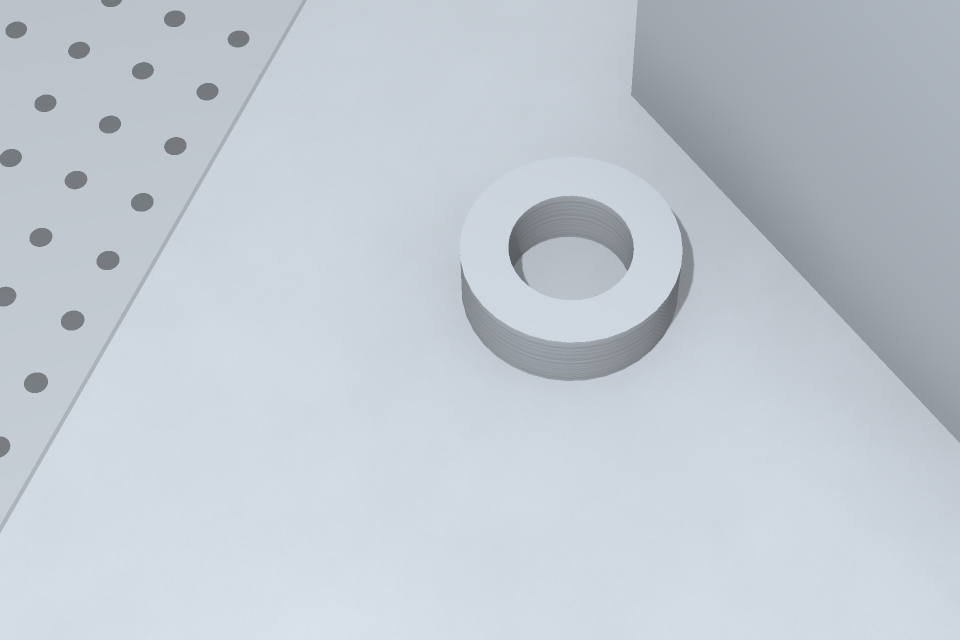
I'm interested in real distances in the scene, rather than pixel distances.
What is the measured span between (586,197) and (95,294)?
96.9 cm

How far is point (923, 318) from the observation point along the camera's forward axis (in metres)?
0.529

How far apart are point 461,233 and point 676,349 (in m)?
0.063

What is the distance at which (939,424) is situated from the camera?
55.0 cm

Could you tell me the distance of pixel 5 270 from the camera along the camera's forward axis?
4.926 feet

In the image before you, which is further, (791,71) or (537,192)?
(537,192)

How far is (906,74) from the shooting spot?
478 millimetres

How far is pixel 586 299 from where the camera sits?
54.9 centimetres

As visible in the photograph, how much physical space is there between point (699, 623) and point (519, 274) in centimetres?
10.8

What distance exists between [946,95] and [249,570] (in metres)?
0.201

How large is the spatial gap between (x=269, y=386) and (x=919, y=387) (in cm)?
16.5

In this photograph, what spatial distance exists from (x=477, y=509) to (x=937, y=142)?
0.475ft

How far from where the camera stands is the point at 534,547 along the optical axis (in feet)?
1.751

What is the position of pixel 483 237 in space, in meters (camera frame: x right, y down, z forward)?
(0.001, -0.021, 0.559)

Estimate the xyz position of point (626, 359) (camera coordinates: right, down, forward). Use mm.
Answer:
(37, 10, 556)

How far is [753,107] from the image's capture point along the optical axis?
54.8cm

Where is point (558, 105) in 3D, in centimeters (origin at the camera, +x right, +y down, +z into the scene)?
(2.2, -5.9, 60.5)

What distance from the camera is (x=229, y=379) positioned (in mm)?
560

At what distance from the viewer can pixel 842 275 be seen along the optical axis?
55.4cm
